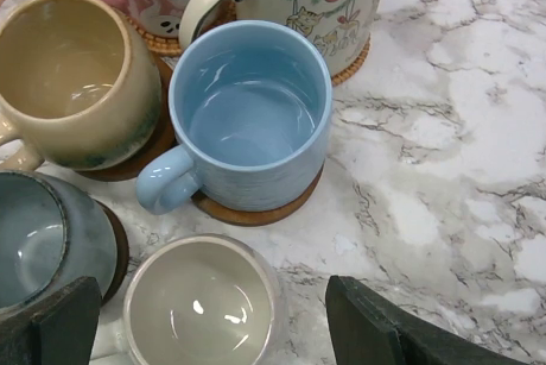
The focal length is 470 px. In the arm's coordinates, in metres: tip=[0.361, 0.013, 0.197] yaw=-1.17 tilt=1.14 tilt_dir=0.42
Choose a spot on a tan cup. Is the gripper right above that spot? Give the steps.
Tan cup: at (74, 76)
Where the gripper would land: (229, 319)
Error right in the image ≈ -0.108 m
Error up in the image ≈ 0.170 m
Image right, in the arm's axes = (cos(yaw), sin(yaw)) = (cos(-1.17), sin(-1.17)) = (0.390, -0.921)
Image up, in the arm's axes = (-sin(yaw), cos(yaw)) = (0.921, 0.390)
Move = error right × image right + error up × image up = -0.108 × (0.390, -0.921) + 0.170 × (0.921, 0.390) = (0.114, 0.166) m
Target = tip + move = (0.361, 0.013) + (0.114, 0.166) = (0.475, 0.179) m
Length of the move = √(0.114² + 0.166²) = 0.201 m
Lined up (within 0.02 m)? 0.201 ≥ 0.02, so no
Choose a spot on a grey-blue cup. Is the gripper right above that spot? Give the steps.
Grey-blue cup: at (13, 236)
Where the gripper would land: (229, 319)
Error right in the image ≈ -0.145 m
Error up in the image ≈ 0.056 m
Image right, in the arm's axes = (cos(yaw), sin(yaw)) = (cos(-1.17), sin(-1.17)) = (0.390, -0.921)
Image up, in the arm's axes = (-sin(yaw), cos(yaw)) = (0.921, 0.390)
Move = error right × image right + error up × image up = -0.145 × (0.390, -0.921) + 0.056 × (0.921, 0.390) = (-0.005, 0.155) m
Target = tip + move = (0.361, 0.013) + (-0.005, 0.155) = (0.356, 0.168) m
Length of the move = √((-0.005)² + 0.155²) = 0.155 m
Lined up (within 0.02 m)? 0.155 ≥ 0.02, so no
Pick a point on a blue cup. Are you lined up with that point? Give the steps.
Blue cup: at (251, 82)
Where the gripper would land: (229, 319)
Error right in the image ≈ 0.017 m
Error up in the image ≈ 0.161 m
Image right, in the arm's axes = (cos(yaw), sin(yaw)) = (cos(-1.17), sin(-1.17)) = (0.390, -0.921)
Image up, in the arm's axes = (-sin(yaw), cos(yaw)) = (0.921, 0.390)
Move = error right × image right + error up × image up = 0.017 × (0.390, -0.921) + 0.161 × (0.921, 0.390) = (0.155, 0.047) m
Target = tip + move = (0.361, 0.013) + (0.155, 0.047) = (0.516, 0.060) m
Length of the move = √(0.155² + 0.047²) = 0.162 m
Lined up (within 0.02 m)? 0.162 ≥ 0.02, so no
